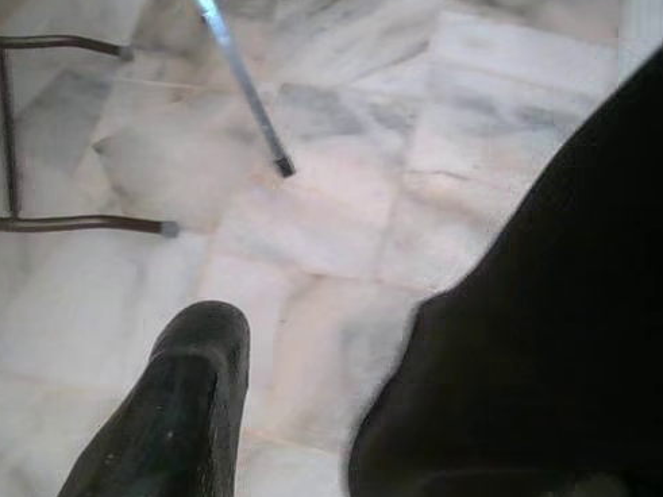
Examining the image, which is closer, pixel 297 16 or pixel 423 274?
pixel 423 274

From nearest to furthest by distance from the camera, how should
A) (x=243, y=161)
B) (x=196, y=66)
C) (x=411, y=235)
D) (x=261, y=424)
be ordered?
(x=261, y=424)
(x=411, y=235)
(x=243, y=161)
(x=196, y=66)

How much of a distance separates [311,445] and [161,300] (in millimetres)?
328

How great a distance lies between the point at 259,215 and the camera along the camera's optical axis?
2.938 feet

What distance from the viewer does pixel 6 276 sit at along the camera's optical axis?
91.5 centimetres

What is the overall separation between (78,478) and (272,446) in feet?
2.314

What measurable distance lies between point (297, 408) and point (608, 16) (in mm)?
842

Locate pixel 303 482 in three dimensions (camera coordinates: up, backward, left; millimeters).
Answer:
(-304, -695, 37)

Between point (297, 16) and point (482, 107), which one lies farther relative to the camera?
point (297, 16)

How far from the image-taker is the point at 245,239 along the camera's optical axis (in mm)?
879

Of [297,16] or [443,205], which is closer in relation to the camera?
[443,205]

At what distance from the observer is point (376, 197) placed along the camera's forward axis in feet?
2.887

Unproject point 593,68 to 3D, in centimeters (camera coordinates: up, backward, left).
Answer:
(29.7, -92.5, -43.3)

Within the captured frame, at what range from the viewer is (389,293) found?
31.54 inches

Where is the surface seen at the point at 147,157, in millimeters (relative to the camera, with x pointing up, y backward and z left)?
(163, -988, 330)

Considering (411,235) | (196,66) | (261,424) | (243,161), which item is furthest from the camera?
(196,66)

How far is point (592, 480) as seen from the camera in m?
0.075

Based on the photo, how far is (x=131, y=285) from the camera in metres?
0.869

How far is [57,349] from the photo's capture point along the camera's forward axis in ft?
2.757

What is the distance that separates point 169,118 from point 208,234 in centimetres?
27.6

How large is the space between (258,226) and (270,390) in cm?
26.9

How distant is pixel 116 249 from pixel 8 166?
0.659ft

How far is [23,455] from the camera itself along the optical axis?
783 mm
